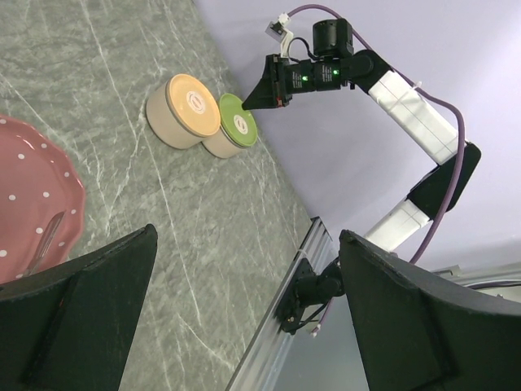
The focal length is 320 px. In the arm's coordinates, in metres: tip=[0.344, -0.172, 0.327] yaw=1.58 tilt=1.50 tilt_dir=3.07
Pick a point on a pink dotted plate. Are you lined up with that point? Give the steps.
Pink dotted plate: at (41, 185)
Going straight down, the gripper lands at: (17, 322)
Gap right in the picture ≈ -0.036 m (measured in the arm's xy plane; from this camera angle, the point appears right of the landing spot)
Gap up in the picture ≈ 0.144 m
Picture right, in the arm's axes = (cos(yaw), sin(yaw)) = (cos(1.58), sin(1.58)) = (-0.009, 1.000)
Picture up, in the arm's axes = (-sin(yaw), cos(yaw)) = (-1.000, -0.009)
Move = gap right × picture right + gap up × picture up = -0.036 × (-0.009, 1.000) + 0.144 × (-1.000, -0.009) = (-0.144, -0.037) m
New position = tip + move = (0.344, -0.172) + (-0.144, -0.037) = (0.200, -0.209) m
Length of the move = √((-0.144)² + (-0.037)²) = 0.149 m
Lined up (within 0.02 m)? 0.149 ≥ 0.02, so no
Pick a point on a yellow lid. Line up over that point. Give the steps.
Yellow lid: at (194, 106)
Going straight down, the gripper lands at: (17, 322)
Gap right in the picture ≈ 0.109 m
Gap up in the picture ≈ 0.365 m
Picture right, in the arm's axes = (cos(yaw), sin(yaw)) = (cos(1.58), sin(1.58)) = (-0.009, 1.000)
Picture up, in the arm's axes = (-sin(yaw), cos(yaw)) = (-1.000, -0.009)
Move = gap right × picture right + gap up × picture up = 0.109 × (-0.009, 1.000) + 0.365 × (-1.000, -0.009) = (-0.366, 0.106) m
New position = tip + move = (0.344, -0.172) + (-0.366, 0.106) = (-0.022, -0.066) m
Length of the move = √((-0.366)² + 0.106²) = 0.381 m
Lined up to begin with (within 0.02 m)? 0.381 ≥ 0.02, so no
